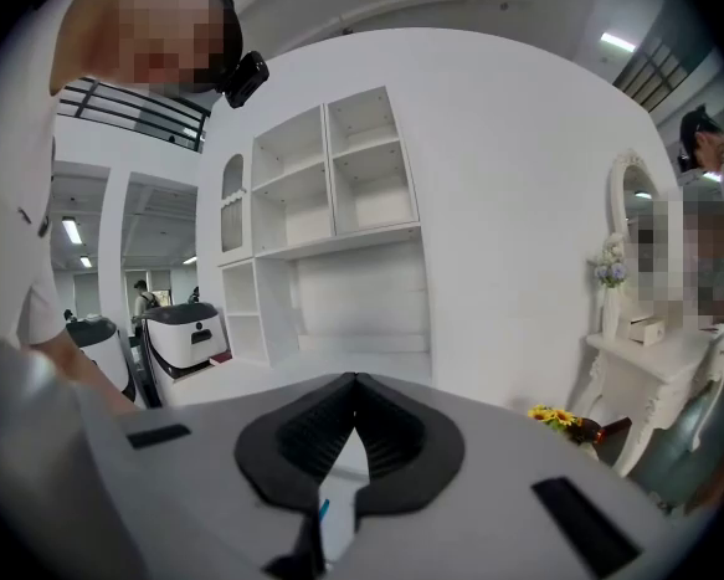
> distance from camera to pixel <494, 212>? A rough figure will do.
65 centimetres
> From where the camera stands, is pixel <224, 199> or pixel <517, 194> closer?
pixel <517, 194>
> how far away is pixel <515, 362> from the camera in this shot
A rough figure will do.
67 centimetres
> What's the camera depth reading for pixel <282, 221>? A rough figure will do.
93 centimetres
> What is the true 3D distance from pixel <517, 194> to pixel <282, 221>? A rough figure will do.
114 centimetres
> how far is it pixel <224, 199> to pixel <494, 212>
A rough figure will do.
129 centimetres
> How far is it from pixel <515, 362> over to pixel <430, 176>? A rough figure will do.
91 centimetres
> Where along the depth axis is pixel <430, 176>, counting from the camera? A rough figure will do.
72 centimetres
